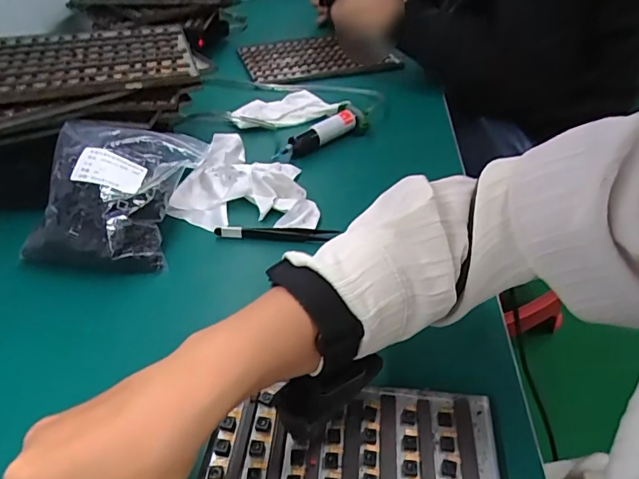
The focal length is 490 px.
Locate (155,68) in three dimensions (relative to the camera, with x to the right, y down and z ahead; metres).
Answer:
(-0.178, -0.187, 0.536)

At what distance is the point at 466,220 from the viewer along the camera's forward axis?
295 millimetres

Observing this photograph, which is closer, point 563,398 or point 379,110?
point 563,398

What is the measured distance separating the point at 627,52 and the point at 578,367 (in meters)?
0.603

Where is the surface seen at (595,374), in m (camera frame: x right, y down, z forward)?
(0.273, 0.134, 0.486)

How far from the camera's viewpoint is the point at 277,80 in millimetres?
766

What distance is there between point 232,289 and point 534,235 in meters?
0.283

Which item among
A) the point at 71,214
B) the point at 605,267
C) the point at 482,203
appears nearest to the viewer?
the point at 605,267

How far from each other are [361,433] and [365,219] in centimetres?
13.9

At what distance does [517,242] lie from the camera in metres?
0.283

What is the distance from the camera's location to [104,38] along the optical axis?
1.945ft

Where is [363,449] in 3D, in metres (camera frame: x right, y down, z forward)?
(0.028, 0.133, 0.310)

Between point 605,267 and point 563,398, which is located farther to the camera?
point 563,398

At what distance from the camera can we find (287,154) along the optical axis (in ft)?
1.934

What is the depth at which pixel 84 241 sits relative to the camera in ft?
1.405

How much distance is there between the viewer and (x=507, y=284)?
0.974ft

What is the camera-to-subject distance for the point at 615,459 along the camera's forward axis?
25.9 cm

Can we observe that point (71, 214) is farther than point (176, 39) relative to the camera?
No

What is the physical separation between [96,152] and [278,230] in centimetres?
18.3

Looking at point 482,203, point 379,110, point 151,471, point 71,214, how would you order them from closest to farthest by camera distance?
point 151,471
point 482,203
point 71,214
point 379,110

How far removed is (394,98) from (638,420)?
21.92 inches

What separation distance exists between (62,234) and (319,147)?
0.307m

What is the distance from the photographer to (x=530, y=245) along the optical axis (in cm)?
27.8
